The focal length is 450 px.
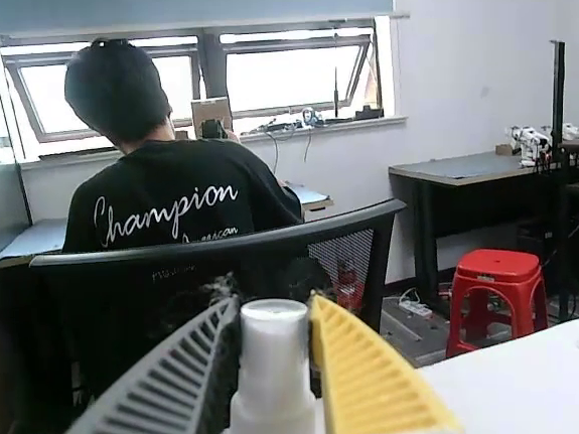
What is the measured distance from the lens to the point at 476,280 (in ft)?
5.36

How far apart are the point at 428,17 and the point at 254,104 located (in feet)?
3.06

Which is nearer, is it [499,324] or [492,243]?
[499,324]

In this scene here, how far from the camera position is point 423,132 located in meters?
2.29

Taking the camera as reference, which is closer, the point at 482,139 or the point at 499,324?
the point at 499,324

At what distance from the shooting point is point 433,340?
182.1cm

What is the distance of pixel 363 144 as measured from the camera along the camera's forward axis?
223.2 cm

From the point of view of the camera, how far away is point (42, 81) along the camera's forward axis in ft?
6.04

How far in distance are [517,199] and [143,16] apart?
193.0 cm

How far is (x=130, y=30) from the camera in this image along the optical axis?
5.875 feet

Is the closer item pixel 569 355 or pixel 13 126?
pixel 569 355

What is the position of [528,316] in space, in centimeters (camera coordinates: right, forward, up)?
(81.2, 155.6, -33.9)

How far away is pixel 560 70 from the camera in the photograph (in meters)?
1.74

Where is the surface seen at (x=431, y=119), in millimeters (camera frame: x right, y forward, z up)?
(716, 2294, 492)

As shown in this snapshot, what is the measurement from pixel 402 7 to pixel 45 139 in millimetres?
1680

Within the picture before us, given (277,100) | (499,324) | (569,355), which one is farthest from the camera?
(277,100)

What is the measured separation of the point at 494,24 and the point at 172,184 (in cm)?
214.4

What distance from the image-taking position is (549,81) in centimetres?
241.7

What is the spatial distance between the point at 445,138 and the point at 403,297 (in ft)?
2.74

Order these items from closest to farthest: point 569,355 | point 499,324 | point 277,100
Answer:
point 569,355 < point 499,324 < point 277,100

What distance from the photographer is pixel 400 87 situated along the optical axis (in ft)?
7.31

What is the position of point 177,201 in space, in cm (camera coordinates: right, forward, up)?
(-18.9, 76.7, 2.5)

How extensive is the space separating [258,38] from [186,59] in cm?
34.7
